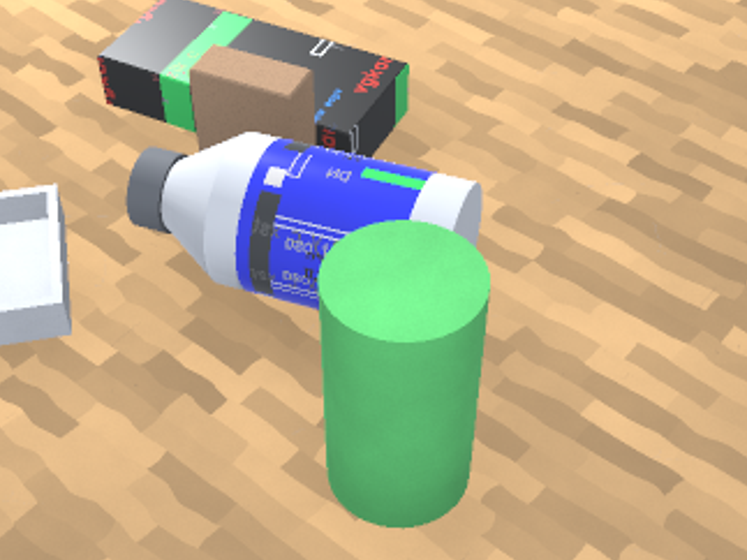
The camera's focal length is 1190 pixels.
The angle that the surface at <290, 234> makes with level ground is 54°.
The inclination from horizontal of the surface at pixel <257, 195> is 33°.
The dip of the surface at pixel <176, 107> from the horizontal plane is 90°.
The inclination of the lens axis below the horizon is 45°.
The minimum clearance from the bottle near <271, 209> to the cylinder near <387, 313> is 2 cm.
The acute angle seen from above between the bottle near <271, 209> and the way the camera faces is 71°.
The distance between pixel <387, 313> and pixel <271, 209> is 10 cm.
